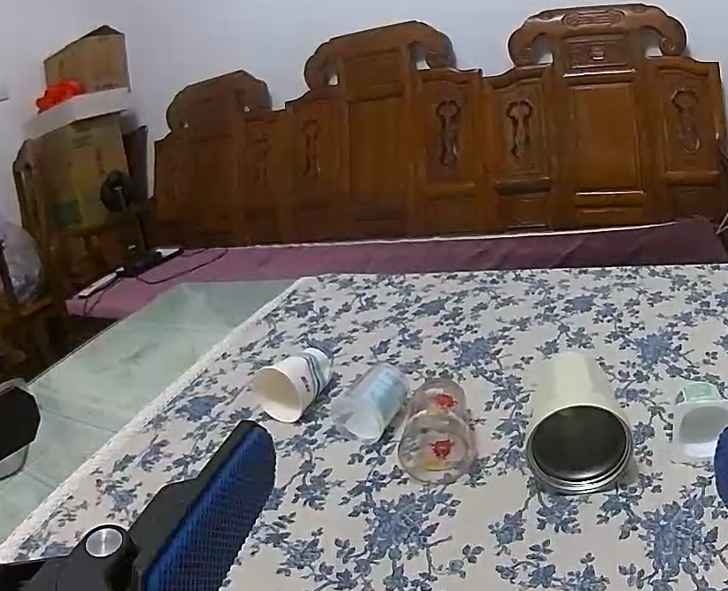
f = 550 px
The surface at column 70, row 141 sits 1.89 m from the camera.
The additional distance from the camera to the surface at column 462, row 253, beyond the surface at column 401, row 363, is 0.71 m.
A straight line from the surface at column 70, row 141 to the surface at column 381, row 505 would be 2.02 m long.
